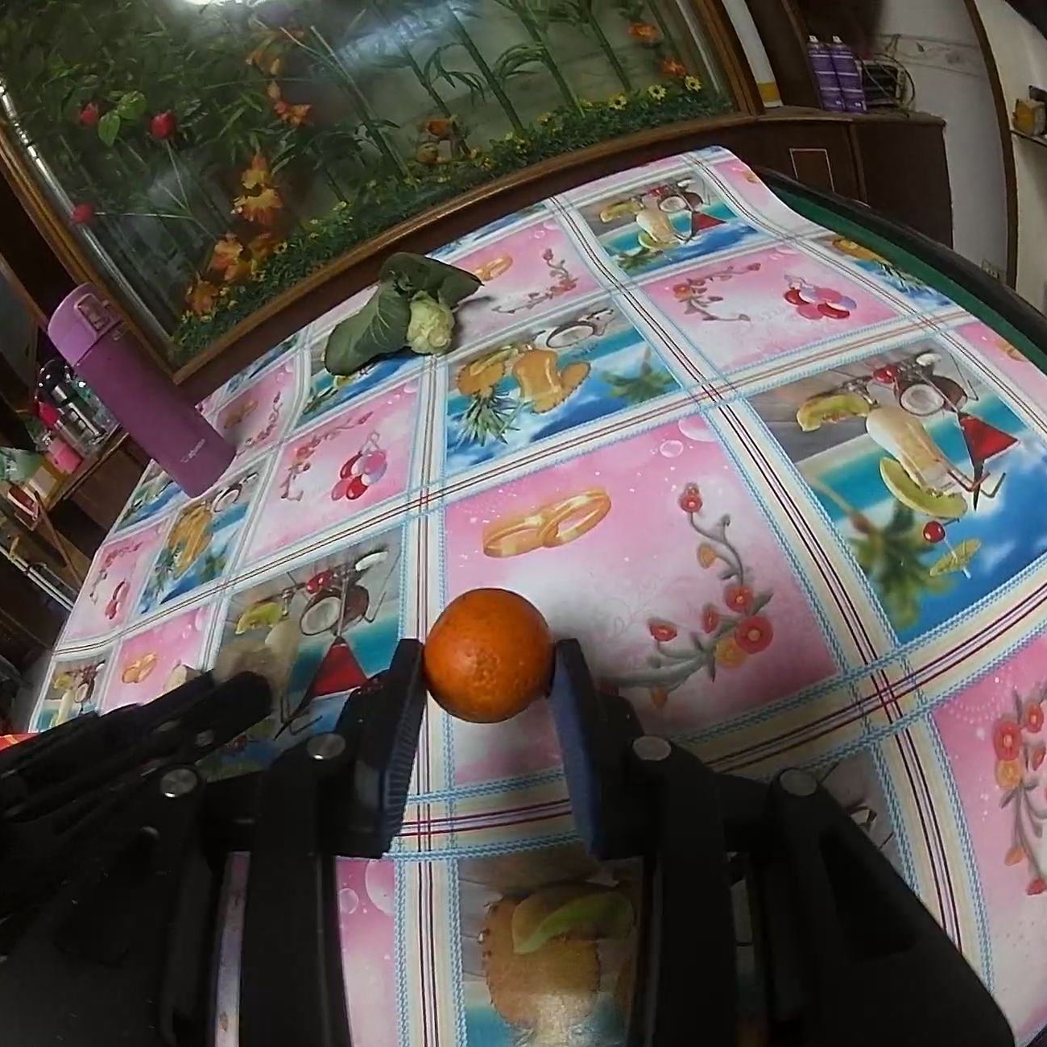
Q: Before I do anything, I need to know how wide the orange is. Give it in centimeters. Return JSON.
A: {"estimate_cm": 3.0}
Q: For this photo, is the orange or the purple flask @ x=85, y=328 closer to the camera? Return JSON.
A: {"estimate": "orange"}
Q: What is the true 3D distance from the orange @ x=488, y=652 to the purple flask @ x=85, y=328 (centimeters)? Return JSON.
A: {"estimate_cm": 40.3}
